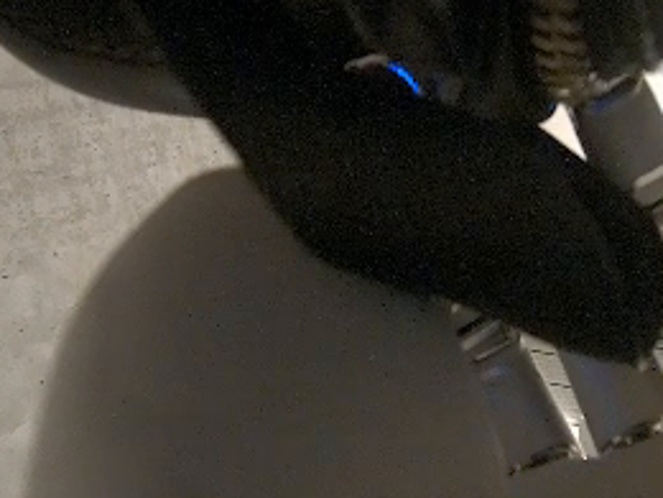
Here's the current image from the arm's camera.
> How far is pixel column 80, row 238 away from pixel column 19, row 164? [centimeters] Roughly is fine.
I get 14 cm.
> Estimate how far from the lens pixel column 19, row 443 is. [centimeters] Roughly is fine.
Maybe 99 cm.
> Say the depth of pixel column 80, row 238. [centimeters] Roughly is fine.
Looks like 106 cm.
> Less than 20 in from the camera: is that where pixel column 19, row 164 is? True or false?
False
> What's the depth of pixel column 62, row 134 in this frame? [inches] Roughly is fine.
Looks like 40 in.
